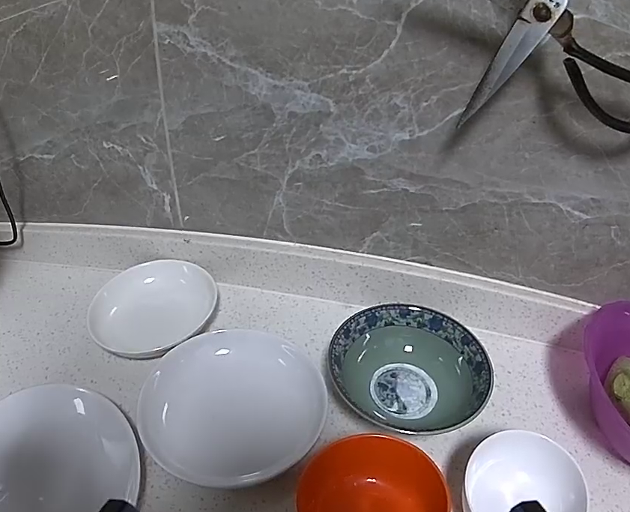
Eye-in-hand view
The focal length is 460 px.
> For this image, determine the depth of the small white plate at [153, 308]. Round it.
49 centimetres or so.
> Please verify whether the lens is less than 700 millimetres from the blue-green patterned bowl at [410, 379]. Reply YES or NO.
YES
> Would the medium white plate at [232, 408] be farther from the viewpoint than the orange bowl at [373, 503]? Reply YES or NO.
YES
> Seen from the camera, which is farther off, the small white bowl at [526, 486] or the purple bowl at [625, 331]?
The purple bowl.
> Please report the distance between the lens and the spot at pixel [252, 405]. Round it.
Depth: 39 centimetres.
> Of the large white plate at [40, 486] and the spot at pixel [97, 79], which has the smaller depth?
It's the large white plate at [40, 486].
